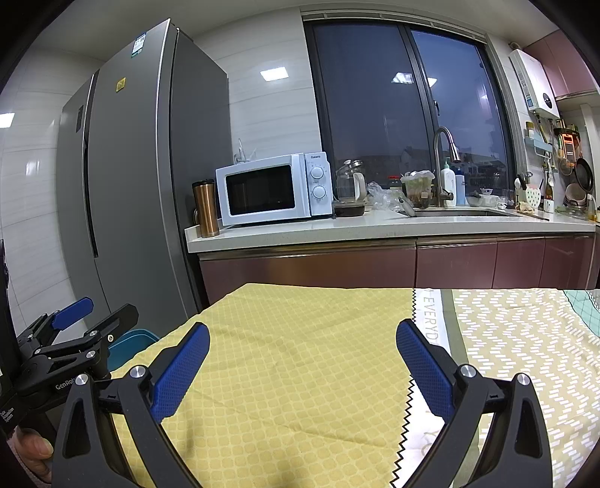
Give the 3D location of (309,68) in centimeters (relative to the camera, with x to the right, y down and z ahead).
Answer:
(4.5, -108.6, 97.4)

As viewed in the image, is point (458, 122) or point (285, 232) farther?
point (458, 122)

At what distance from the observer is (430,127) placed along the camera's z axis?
42.88 inches

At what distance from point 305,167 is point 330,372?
0.738 m

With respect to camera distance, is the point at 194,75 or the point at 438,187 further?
the point at 438,187

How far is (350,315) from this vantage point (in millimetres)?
349

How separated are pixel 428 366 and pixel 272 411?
0.572ft

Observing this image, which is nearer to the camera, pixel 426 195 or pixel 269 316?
pixel 269 316

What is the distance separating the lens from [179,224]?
71.1 cm

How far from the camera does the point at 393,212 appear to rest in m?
0.908

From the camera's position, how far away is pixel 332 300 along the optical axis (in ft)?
1.317

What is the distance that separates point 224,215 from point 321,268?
48.0 cm

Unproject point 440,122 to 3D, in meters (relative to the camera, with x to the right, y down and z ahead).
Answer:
(0.897, -0.882, 1.083)

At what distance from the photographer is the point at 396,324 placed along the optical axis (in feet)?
1.006

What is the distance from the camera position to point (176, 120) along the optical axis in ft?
2.097

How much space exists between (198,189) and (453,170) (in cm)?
129.0

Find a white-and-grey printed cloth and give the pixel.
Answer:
(525,338)

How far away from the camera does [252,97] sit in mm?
1058
